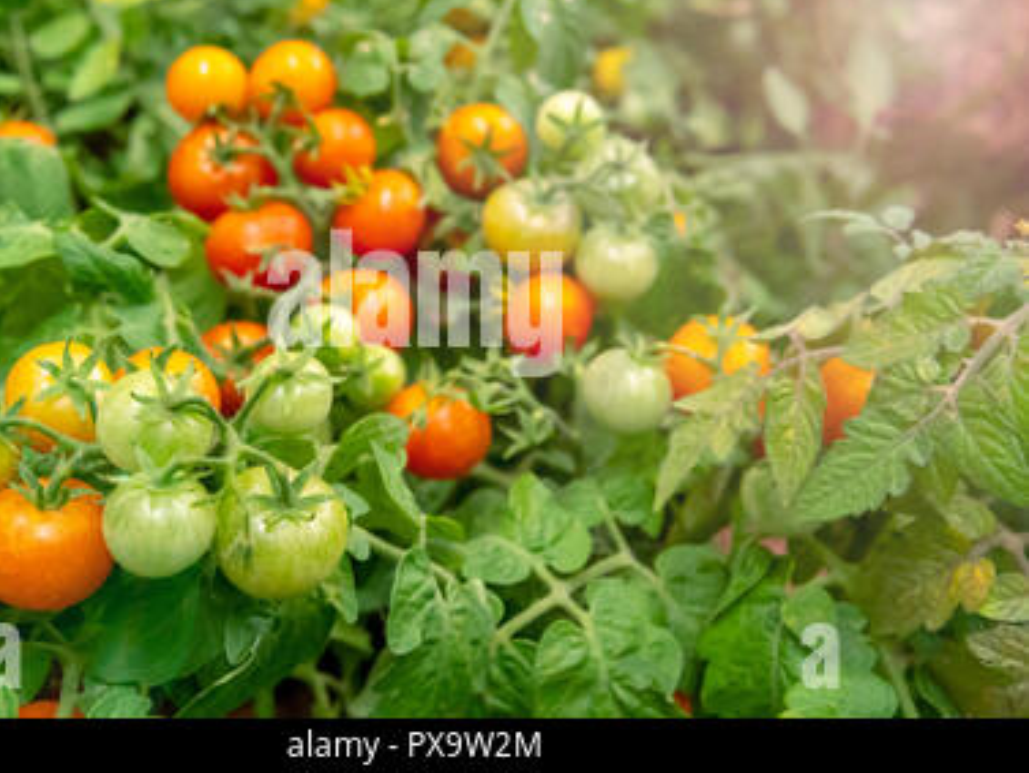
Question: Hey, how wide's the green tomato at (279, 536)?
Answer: 2.8 cm

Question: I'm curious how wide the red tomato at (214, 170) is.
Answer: 3.0 cm

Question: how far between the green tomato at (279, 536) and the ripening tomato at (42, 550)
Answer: 5.4 cm

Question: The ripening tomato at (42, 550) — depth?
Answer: 37.0 cm

